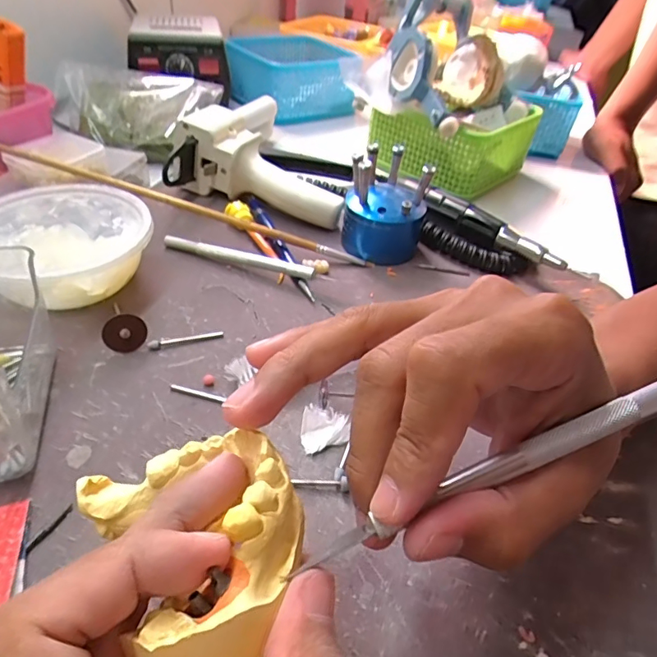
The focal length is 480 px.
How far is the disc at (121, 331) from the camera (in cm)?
26.4
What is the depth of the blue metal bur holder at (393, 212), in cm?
35.4
